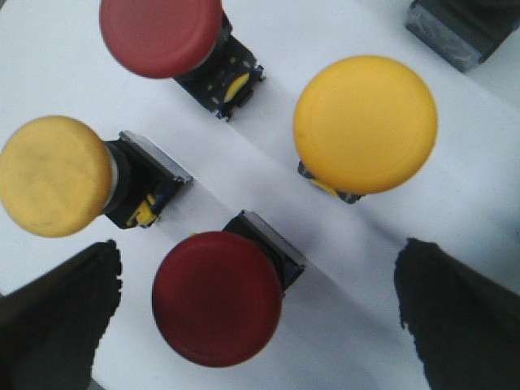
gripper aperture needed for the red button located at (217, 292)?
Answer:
roughly 1.5in
